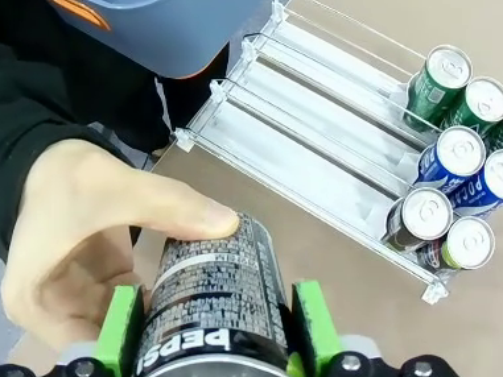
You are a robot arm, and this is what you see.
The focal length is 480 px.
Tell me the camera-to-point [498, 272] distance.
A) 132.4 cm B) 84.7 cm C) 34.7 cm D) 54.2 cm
D

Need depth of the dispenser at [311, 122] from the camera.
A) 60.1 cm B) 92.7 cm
A

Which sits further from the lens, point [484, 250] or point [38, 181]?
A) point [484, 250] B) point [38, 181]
A

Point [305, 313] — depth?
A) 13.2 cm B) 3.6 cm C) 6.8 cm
A

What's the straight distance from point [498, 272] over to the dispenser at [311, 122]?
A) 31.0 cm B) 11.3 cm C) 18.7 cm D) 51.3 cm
A

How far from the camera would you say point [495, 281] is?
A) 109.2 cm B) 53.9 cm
B

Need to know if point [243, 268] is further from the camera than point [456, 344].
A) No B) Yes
A

